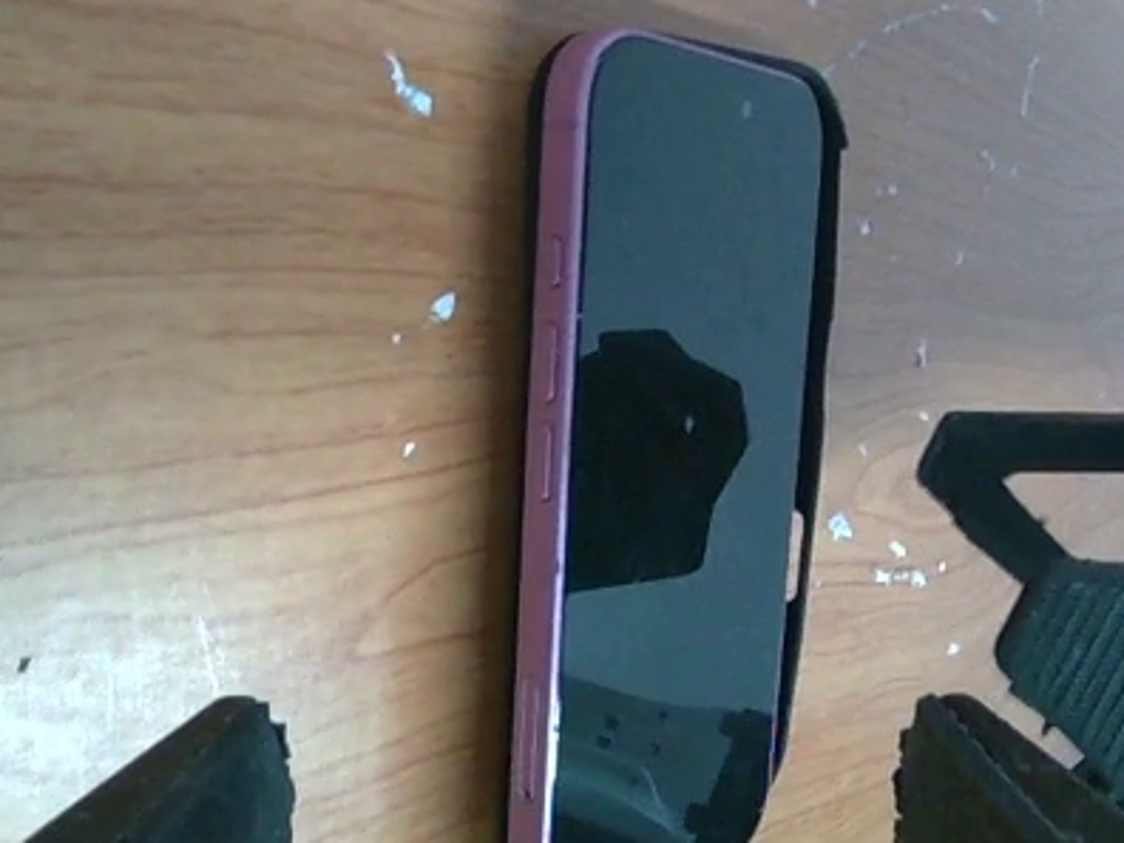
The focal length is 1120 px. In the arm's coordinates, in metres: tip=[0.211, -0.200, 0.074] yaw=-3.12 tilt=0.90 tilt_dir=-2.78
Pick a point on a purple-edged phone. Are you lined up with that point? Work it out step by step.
Purple-edged phone: at (685, 171)
Going straight down, the gripper lands at: (186, 583)
Gap right in the image ≈ 0.074 m
Gap up in the image ≈ 0.049 m
Image right, in the arm's axes = (cos(yaw), sin(yaw)) = (cos(-3.12), sin(-3.12)) = (-1.000, -0.022)
Image up, in the arm's axes = (-sin(yaw), cos(yaw)) = (0.022, -1.000)
Move = gap right × image right + gap up × image up = 0.074 × (-1.000, -0.022) + 0.049 × (0.022, -1.000) = (-0.073, -0.051) m
Goal = tip + move = (0.211, -0.200) + (-0.073, -0.051) = (0.138, -0.251) m
Length of the move = √((-0.073)² + (-0.051)²) = 0.089 m
Lined up (within 0.02 m)? 0.089 ≥ 0.02, so no
